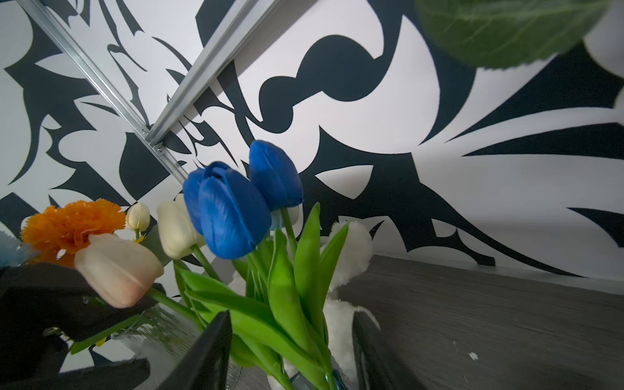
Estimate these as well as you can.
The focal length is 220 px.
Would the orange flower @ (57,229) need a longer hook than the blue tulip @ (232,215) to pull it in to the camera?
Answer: Yes.
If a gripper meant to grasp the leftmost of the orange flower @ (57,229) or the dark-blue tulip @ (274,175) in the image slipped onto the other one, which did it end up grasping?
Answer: The dark-blue tulip.
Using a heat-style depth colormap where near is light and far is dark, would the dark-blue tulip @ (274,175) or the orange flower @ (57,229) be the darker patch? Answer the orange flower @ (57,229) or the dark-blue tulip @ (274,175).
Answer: The orange flower.
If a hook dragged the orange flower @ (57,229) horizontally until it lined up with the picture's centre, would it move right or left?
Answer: Right.
